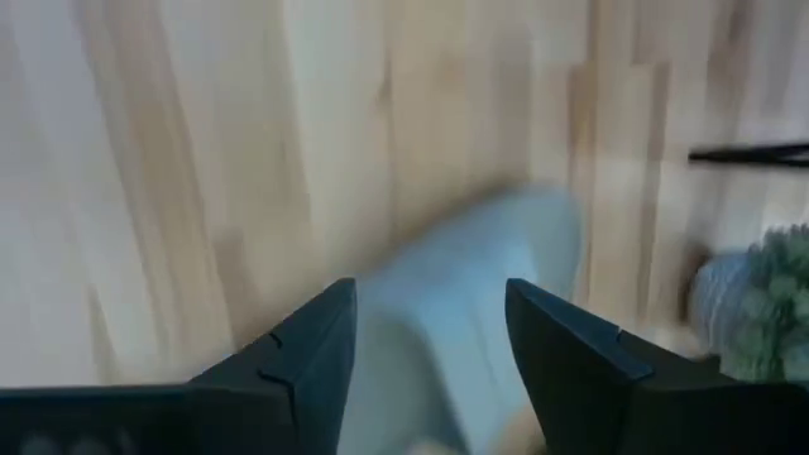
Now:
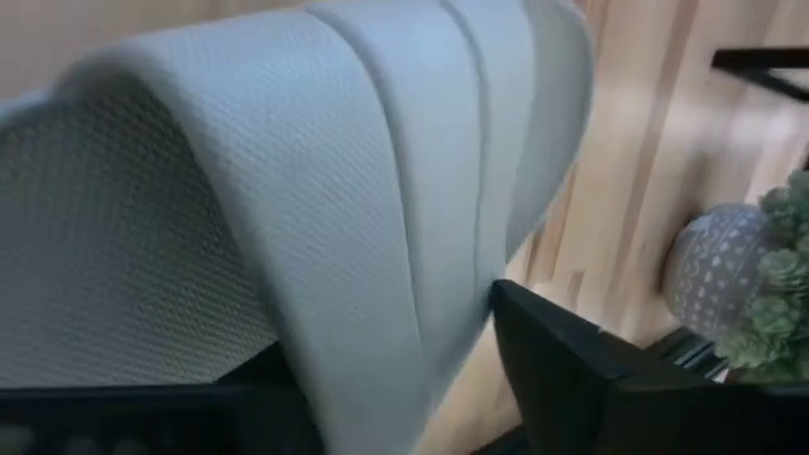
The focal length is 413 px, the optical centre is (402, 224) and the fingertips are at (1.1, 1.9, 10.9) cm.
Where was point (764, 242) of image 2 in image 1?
[750, 285]
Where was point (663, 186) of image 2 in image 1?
[668, 244]
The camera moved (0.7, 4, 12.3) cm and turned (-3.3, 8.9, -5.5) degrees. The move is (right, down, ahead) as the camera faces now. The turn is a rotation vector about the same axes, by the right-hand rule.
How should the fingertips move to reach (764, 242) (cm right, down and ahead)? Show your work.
In image 1: (750, 285)
Lens distortion: small
Without the rotation = (750, 285) rotated by (3.3, -8.9, 5.5) degrees = (645, 282)
Shift in x = 645 - 764 = -119 px
Pixels from centre = 645 - 402 = 243 px
Depth = (focal length * move right - pixels from centre * move ahead) / shift = (413 * 0.7 - 243 * 12.3) / (-119) = (289.1 - 2988.9) / (-119) = -2699.8 / (-119) = 22.7 cm
Right of the camera ~ 20.2 cm
Down from the camera ~ 1.0 cm
Offset = (right, down, depth) - fingertips = (20.2, 1.0, 22.7) - (1.1, 1.9, 10.9) = (19.1, -0.9, 11.8) cm
Between the fingers? no
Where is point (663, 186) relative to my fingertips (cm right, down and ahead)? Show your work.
In image 1: (668, 244)
Lens distortion: small
Without the rotation = (668, 244) rotated by (3.3, -8.9, 5.5) degrees = (583, 240)
Shift in x = 583 - 663 = -80 px
Pixels from centre = 583 - 402 = 181 px
Depth = (focal length * move right - pixels from centre * move ahead) / shift = (413 * 0.7 - 181 * 12.3) / (-80) = (289.1 - 2226.3) / (-80) = -1937.2 / (-80) = 24.2 cm
Right of the camera = (x - centre x) * depth / focal length = (663 - 402) * 24.2 / 413 = 15.3 cm
Down from the camera = (y - centre y) * depth / focal length = (186 - 224) * 24.2 / 413 = -2.2 cm
Offset = (right, down, depth) - fingertips = (15.3, -2.2, 24.2) - (1.1, 1.9, 10.9) = (14.2, -4.1, 13.3) cm
Between the fingers? no
